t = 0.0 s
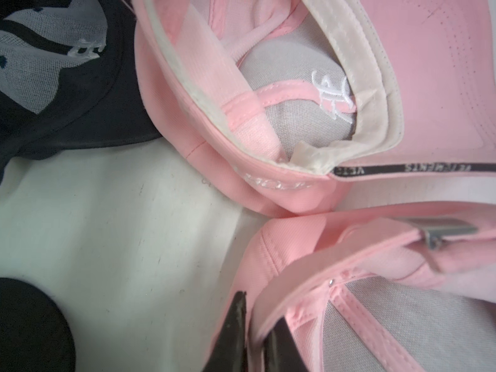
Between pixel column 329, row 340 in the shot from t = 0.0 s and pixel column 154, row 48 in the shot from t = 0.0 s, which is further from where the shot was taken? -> pixel column 329, row 340 in the shot from t = 0.0 s
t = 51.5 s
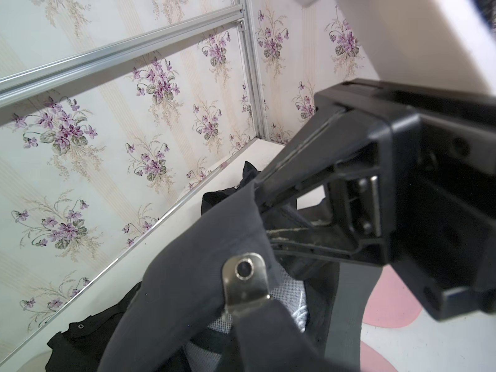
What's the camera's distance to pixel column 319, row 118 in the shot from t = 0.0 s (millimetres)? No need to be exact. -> around 134 mm
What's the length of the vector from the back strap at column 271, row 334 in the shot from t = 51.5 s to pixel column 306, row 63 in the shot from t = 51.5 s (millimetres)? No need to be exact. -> around 704 mm
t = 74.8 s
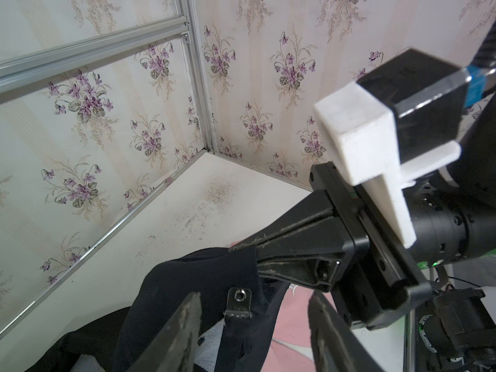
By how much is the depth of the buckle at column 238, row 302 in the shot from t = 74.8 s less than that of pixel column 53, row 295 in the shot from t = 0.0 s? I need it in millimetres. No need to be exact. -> 31 mm
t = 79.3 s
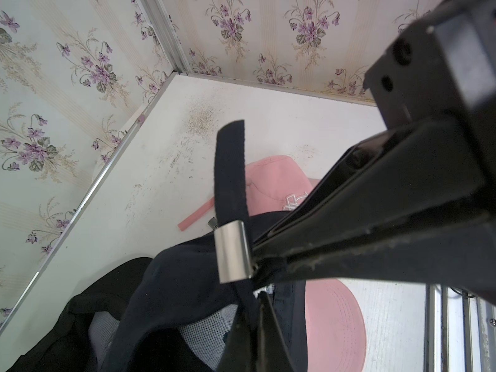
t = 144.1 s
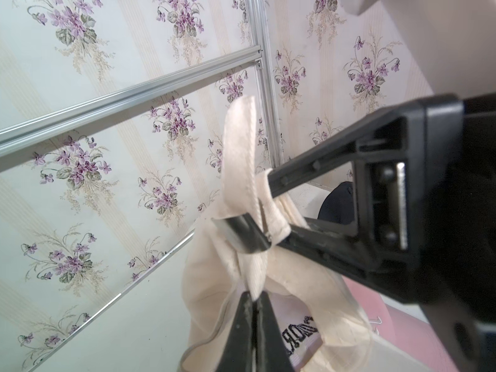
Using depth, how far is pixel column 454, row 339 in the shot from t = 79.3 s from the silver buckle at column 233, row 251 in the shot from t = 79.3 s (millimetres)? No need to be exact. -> around 431 mm
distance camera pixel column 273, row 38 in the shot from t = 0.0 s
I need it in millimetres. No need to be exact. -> around 163 mm
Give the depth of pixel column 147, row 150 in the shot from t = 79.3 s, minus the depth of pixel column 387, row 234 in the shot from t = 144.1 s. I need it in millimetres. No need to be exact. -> 484 mm
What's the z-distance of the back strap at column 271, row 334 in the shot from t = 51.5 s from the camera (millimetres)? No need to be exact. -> around 59 mm
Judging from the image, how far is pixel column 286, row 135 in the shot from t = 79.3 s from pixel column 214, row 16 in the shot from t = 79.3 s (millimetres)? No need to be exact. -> around 357 mm
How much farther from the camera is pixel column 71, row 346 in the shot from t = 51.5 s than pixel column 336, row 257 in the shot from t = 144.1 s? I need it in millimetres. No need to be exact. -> 196 mm
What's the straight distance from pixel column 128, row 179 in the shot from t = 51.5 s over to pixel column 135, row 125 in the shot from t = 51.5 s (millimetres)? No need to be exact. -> around 130 mm
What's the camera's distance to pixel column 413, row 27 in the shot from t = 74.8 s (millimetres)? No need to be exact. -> around 395 mm
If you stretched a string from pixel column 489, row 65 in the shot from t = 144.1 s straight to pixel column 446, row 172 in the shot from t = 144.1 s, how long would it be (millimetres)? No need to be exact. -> around 37 mm
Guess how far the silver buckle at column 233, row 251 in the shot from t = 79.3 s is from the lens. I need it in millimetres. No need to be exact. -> around 84 mm
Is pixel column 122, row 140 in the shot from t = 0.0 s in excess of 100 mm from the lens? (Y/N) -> Y
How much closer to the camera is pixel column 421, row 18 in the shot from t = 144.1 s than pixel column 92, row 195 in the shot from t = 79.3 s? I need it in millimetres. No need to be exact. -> 464 mm
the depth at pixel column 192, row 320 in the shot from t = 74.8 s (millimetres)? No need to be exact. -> around 85 mm
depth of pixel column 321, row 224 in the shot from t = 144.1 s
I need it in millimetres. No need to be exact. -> around 105 mm
